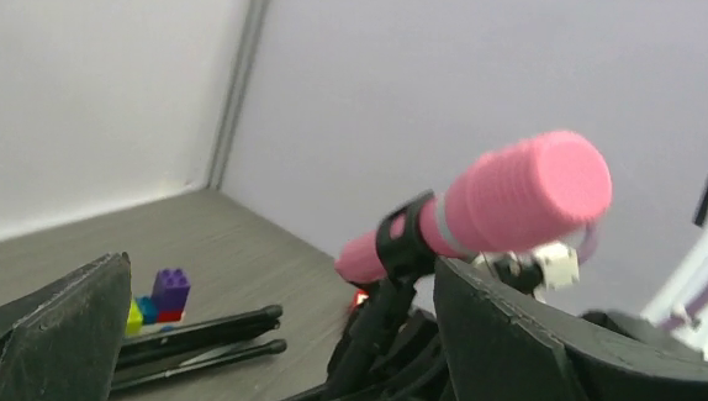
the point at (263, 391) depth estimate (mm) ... 612
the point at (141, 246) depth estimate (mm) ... 795
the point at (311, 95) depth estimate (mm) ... 976
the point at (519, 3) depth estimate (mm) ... 800
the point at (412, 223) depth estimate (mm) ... 268
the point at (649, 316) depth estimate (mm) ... 391
